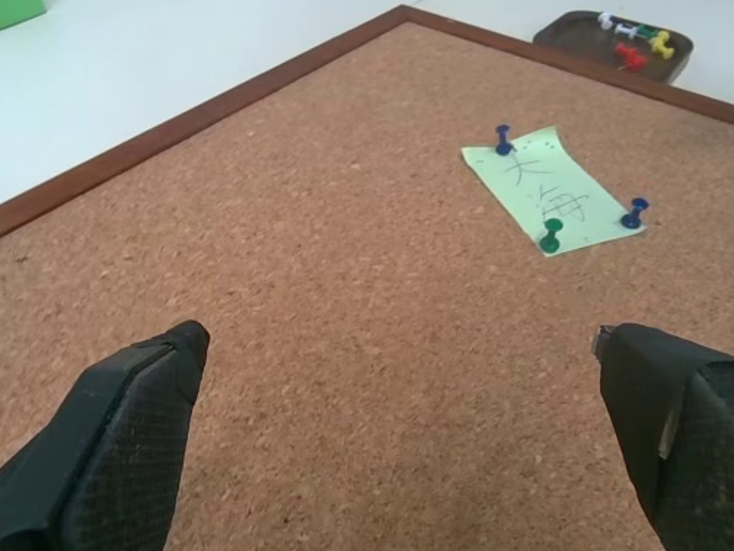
Input: the point at <57, 363> or the point at <510, 521> nearer to camera
Output: point at <510, 521>
